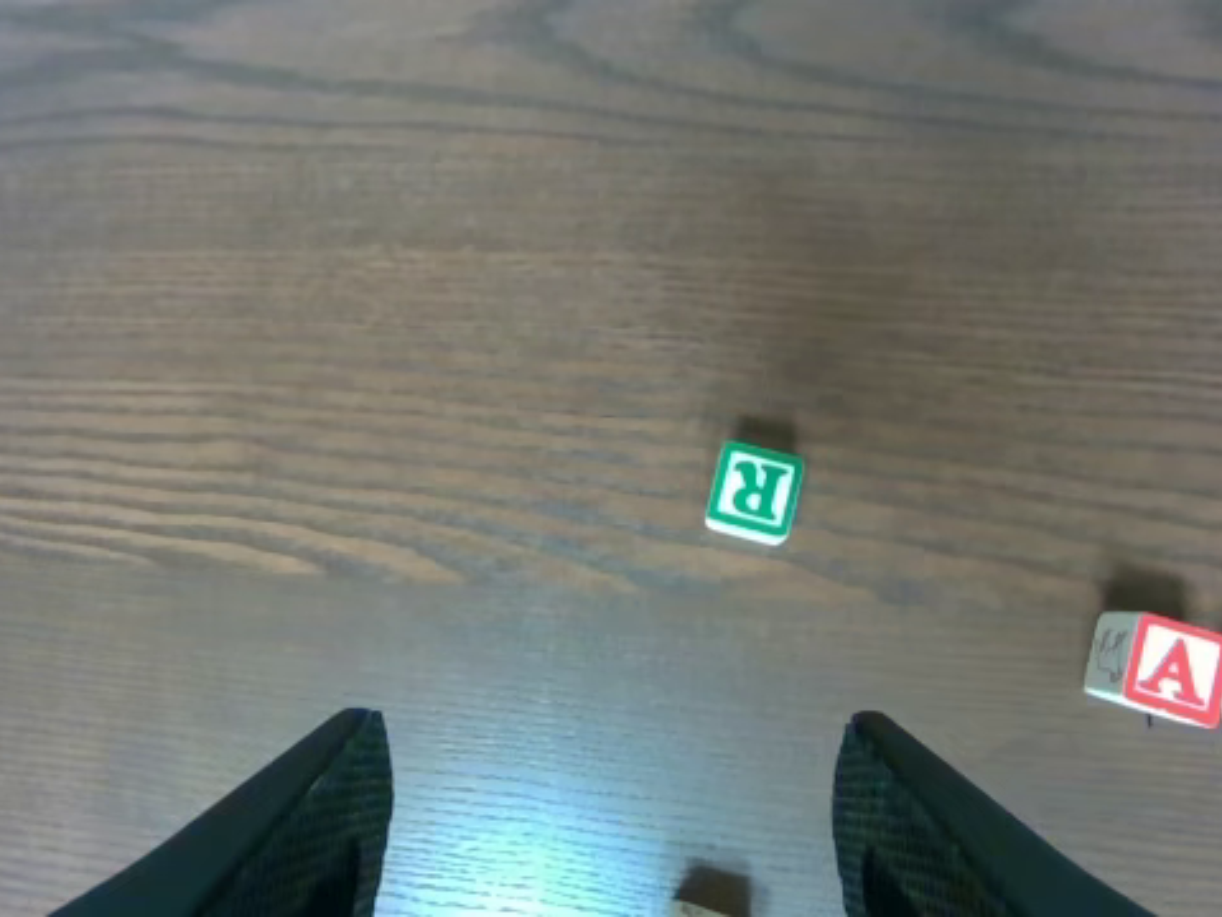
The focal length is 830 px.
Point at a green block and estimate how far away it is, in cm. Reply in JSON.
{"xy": [759, 472], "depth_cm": 29.5}
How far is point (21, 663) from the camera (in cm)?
34.8
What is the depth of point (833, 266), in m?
0.337
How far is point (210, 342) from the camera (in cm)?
36.4
